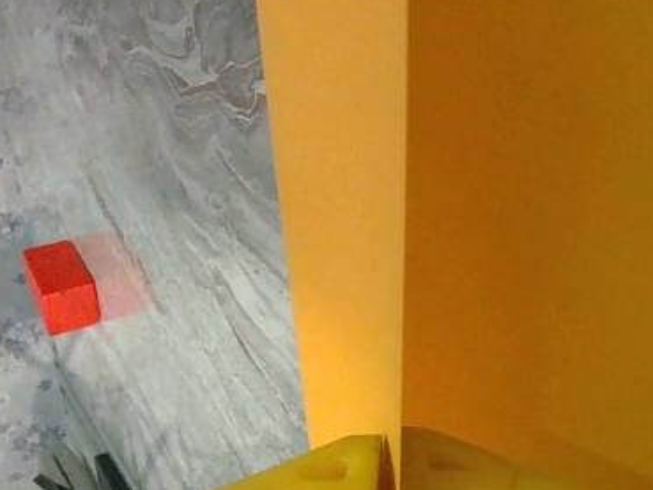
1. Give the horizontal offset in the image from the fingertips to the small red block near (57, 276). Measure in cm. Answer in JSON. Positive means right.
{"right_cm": -19.1}
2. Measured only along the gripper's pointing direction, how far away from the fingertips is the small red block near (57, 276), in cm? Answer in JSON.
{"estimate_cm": 28.0}
